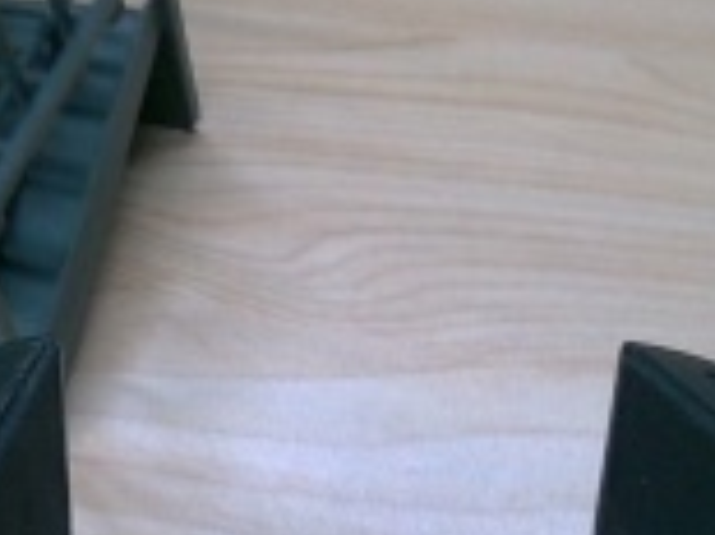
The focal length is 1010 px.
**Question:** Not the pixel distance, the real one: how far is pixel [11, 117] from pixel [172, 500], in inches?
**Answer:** 3.6in

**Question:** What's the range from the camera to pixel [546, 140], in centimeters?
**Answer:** 24.8cm

